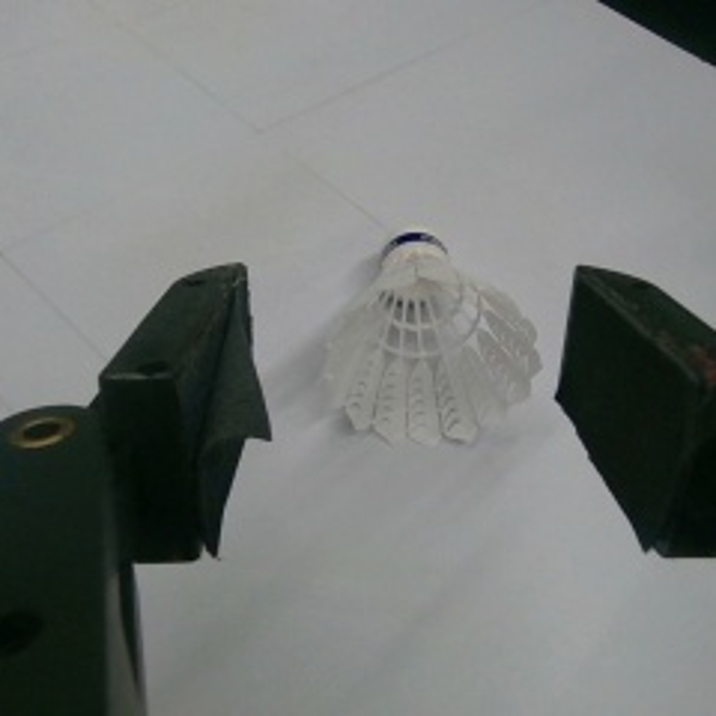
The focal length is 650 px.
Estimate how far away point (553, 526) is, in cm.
20.1
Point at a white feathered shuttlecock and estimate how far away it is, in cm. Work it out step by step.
Pixel: (431, 365)
Endpoints: (369, 427), (485, 287)
Span in pixels = √((485 − 369)² + (427 − 287)²) = 182 px
Physical span ≈ 5.8 cm
Depth = focal length × physical span ÷ span in pixels = 650 × 5.8 ÷ 182 = 20.7 cm
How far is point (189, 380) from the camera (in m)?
0.081
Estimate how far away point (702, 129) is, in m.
0.362
